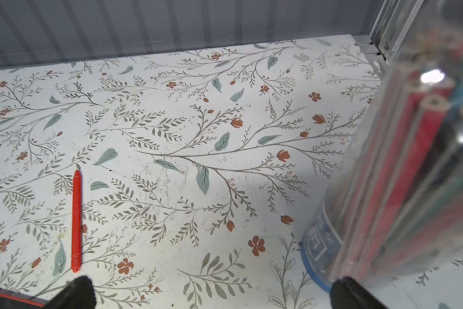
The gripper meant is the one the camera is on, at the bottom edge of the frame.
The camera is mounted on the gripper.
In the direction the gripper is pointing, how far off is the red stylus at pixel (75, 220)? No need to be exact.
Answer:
Roughly 14 cm ahead of the tips.
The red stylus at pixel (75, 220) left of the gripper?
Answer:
Yep
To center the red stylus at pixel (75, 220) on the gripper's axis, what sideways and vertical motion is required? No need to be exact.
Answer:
It's 15 cm to the left and 9 cm down.
